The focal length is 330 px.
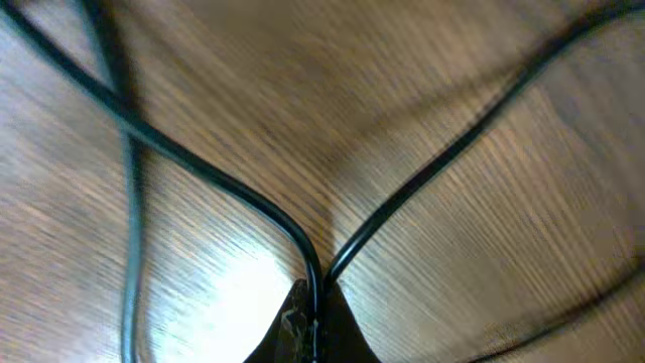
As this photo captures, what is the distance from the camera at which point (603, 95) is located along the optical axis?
8.6 cm

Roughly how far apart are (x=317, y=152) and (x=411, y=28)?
0.117 feet

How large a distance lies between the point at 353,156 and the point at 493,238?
0.056 m

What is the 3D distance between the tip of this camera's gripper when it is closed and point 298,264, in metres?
0.012

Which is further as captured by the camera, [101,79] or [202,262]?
[202,262]

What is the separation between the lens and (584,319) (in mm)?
130

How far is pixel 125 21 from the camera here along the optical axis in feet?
0.214

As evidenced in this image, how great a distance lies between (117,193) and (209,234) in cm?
2.5

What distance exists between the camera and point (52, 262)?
3.45 inches

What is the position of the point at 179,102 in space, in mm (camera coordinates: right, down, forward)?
(-32, -18, 73)

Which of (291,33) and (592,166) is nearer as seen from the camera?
(291,33)

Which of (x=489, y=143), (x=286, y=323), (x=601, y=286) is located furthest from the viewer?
(x=601, y=286)

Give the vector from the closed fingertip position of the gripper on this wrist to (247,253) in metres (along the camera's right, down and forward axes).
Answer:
(-0.021, -0.013, -0.001)

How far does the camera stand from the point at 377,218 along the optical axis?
0.094 m

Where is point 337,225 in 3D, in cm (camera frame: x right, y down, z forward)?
(0.4, 1.2, 9.4)

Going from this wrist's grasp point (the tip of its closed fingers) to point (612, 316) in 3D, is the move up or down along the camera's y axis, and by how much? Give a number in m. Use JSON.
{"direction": "down", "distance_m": 0.020}

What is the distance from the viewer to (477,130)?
0.282 ft

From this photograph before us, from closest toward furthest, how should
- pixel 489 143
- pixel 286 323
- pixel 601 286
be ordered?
1. pixel 286 323
2. pixel 489 143
3. pixel 601 286

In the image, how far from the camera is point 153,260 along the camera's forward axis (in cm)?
9.1

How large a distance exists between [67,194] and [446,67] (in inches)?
3.83

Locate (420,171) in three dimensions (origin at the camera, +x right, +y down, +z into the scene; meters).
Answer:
(0.027, -0.003, 0.090)

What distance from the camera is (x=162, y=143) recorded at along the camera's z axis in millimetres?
77

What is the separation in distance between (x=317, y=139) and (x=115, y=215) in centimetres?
5.6

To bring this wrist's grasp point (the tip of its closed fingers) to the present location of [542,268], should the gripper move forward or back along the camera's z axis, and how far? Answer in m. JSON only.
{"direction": "forward", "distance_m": 0.018}

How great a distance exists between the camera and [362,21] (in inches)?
2.79

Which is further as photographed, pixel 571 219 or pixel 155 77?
pixel 571 219

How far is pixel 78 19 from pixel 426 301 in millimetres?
122
